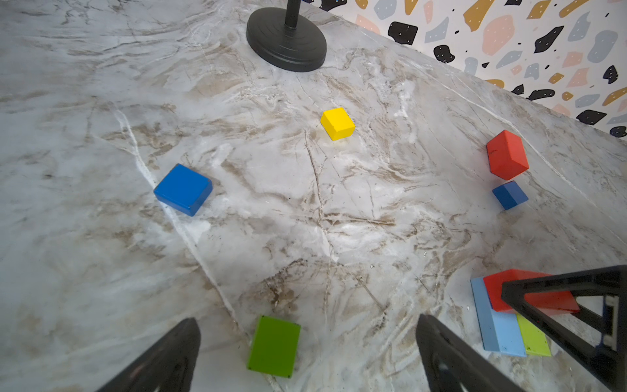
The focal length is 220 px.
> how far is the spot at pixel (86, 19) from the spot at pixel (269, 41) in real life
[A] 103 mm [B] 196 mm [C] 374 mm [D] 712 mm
B
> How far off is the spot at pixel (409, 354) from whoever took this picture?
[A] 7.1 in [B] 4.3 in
A
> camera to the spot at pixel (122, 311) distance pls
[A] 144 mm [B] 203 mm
A
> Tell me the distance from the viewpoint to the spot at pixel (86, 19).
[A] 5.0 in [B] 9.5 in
B
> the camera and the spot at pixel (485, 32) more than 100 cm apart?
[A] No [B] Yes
A
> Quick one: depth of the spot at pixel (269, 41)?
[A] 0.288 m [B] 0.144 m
A
